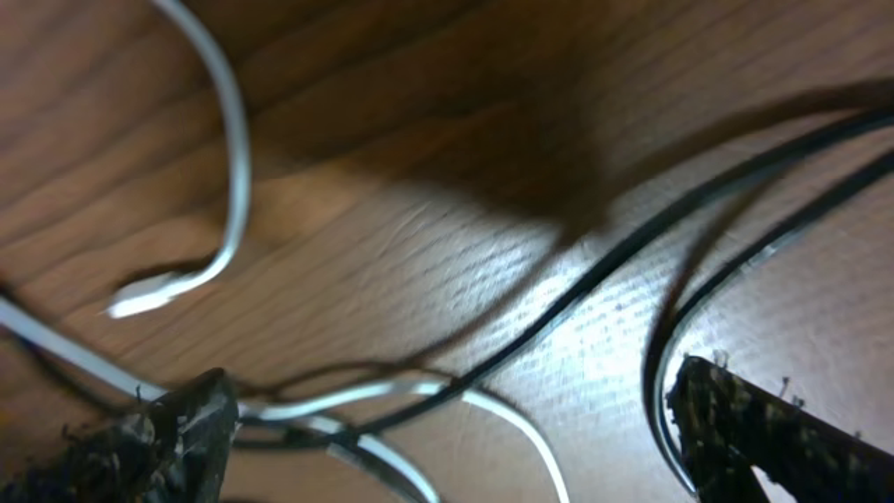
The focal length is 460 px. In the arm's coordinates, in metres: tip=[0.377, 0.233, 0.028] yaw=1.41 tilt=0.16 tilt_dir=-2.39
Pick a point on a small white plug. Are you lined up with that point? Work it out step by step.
Small white plug: at (147, 294)
Going straight down, the gripper lands at: (459, 327)
Gap right in the picture ≈ -0.096 m
Gap up in the picture ≈ 0.005 m
Picture right, in the arm's axes = (cos(yaw), sin(yaw)) = (cos(1.41), sin(1.41)) = (0.160, 0.987)
Picture up, in the arm's axes = (-sin(yaw), cos(yaw)) = (-0.987, 0.160)
Move = gap right × picture right + gap up × picture up = -0.096 × (0.160, 0.987) + 0.005 × (-0.987, 0.160) = (-0.020, -0.094) m
New position = tip + move = (0.377, 0.233) + (-0.020, -0.094) = (0.357, 0.139) m
Length of the move = √((-0.020)² + (-0.094)²) = 0.096 m
Lined up (within 0.02 m)? 0.096 ≥ 0.02, so no
